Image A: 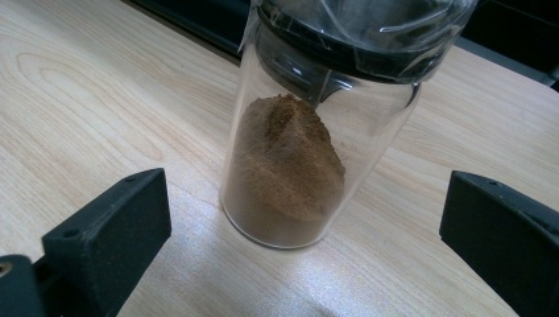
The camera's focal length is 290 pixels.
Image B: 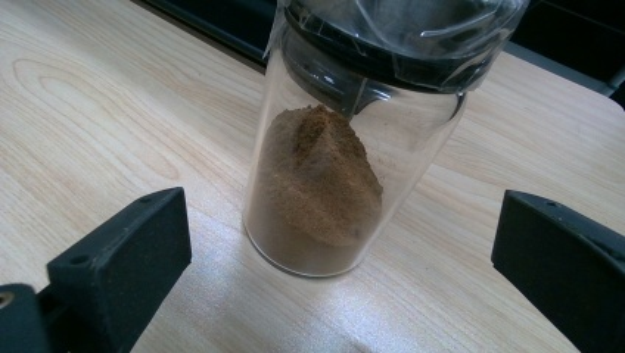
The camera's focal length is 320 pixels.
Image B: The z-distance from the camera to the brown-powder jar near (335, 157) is 0.051 m.
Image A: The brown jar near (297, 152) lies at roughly 0.053 m from the camera.
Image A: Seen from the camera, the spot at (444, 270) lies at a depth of 0.082 m.
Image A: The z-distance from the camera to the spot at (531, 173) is 0.133 m.
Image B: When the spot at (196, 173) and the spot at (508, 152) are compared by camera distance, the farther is the spot at (508, 152).
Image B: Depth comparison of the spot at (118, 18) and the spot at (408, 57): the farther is the spot at (118, 18).
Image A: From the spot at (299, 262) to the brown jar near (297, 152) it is 0.034 m.
